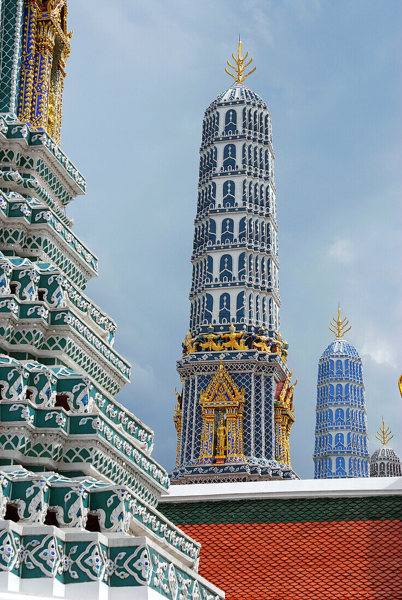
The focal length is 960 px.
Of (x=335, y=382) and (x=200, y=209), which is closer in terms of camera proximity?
(x=200, y=209)

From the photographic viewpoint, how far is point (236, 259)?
1489 inches

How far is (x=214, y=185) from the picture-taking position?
130ft

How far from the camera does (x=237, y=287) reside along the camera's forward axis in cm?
3734

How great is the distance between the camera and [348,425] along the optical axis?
5941 cm

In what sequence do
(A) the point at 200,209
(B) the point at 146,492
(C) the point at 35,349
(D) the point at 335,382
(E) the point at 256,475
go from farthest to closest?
(D) the point at 335,382, (A) the point at 200,209, (E) the point at 256,475, (B) the point at 146,492, (C) the point at 35,349

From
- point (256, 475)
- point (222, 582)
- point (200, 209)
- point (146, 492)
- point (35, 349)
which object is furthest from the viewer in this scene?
point (200, 209)

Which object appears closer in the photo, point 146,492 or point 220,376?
point 146,492

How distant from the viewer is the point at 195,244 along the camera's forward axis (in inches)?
1555

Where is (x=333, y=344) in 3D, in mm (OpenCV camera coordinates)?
(8507, 2859, 61906)

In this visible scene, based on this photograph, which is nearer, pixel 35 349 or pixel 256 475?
pixel 35 349

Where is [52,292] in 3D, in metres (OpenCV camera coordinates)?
(-1.72, -0.09, 11.21)

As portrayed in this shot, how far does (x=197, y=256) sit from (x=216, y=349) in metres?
4.46

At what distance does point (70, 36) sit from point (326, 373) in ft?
156

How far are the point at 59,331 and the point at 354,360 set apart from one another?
5167 cm

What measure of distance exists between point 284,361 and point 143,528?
1049 inches

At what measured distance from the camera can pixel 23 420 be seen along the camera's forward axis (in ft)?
31.5

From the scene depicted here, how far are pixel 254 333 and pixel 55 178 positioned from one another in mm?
23825

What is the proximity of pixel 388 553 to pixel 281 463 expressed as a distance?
65.1 feet

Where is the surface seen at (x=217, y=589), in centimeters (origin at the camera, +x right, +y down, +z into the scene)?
(21, 359, 1192)

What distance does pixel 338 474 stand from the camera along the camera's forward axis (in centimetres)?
5816

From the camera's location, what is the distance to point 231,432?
115ft

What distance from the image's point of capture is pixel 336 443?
58.9m
